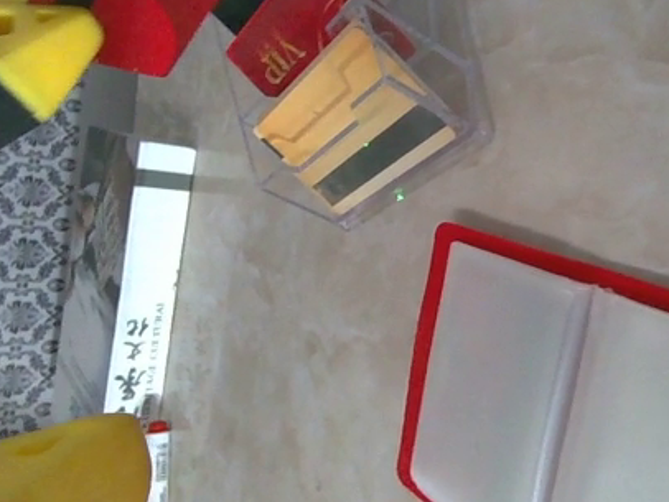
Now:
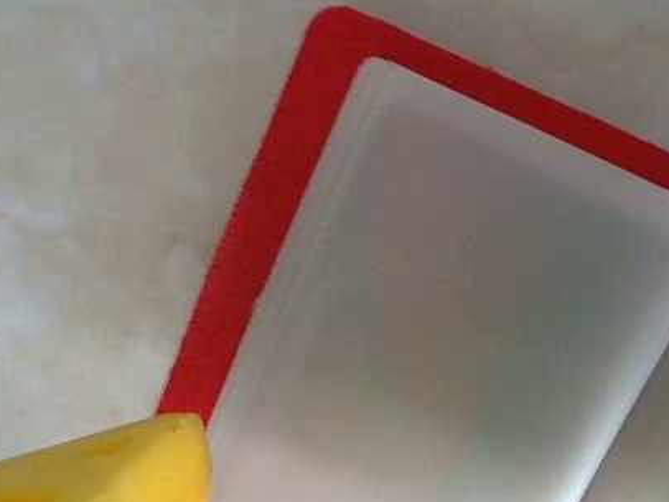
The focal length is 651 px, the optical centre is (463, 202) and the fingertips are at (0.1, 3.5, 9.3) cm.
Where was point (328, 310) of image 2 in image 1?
[449, 360]
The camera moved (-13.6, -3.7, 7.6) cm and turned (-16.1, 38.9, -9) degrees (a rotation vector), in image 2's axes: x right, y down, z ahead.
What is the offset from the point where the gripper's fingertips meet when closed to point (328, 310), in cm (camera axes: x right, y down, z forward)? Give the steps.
Same point in image 1: (449, 360)
Lens distortion: small
Without the rotation = (449, 360) rotated by (16.1, -38.9, 9) degrees = (-97, 138)
Parallax in x = -97 - 328 = -425 px
Pixels from centre = -97 - 463 = -560 px
Depth = (focal length * move right - pixels from centre * move ahead) / parallax = (651 * (-13.6) - (-560) * 7.6) / (-425) = (-8853.6 - (-4256)) / (-425) = -4597.6 / (-425) = 10.8 cm
Right of the camera = (x - centre x) * depth / focal length = (328 - 463) * 10.8 / 651 = -2.2 cm
Down from the camera = (y - centre y) * depth / focal length = (310 - 202) * 10.8 / 651 = 1.8 cm
From the fingertips = (right, down, depth) - fingertips = (-2.2, 1.8, 10.8) - (0.1, 3.5, 9.3) = (-2.3, -1.7, 1.5) cm
Would closing now pinch that exact spot? no
